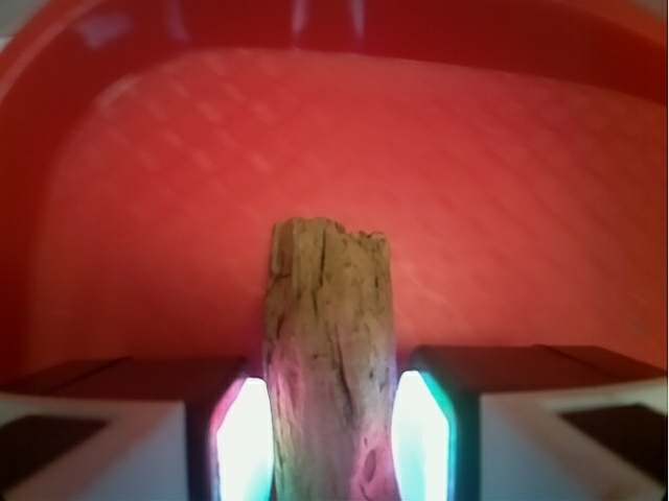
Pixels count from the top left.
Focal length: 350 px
Depth reading at the spot at pixel column 666, row 284? No need to be exact.
Estimated at 8 cm.

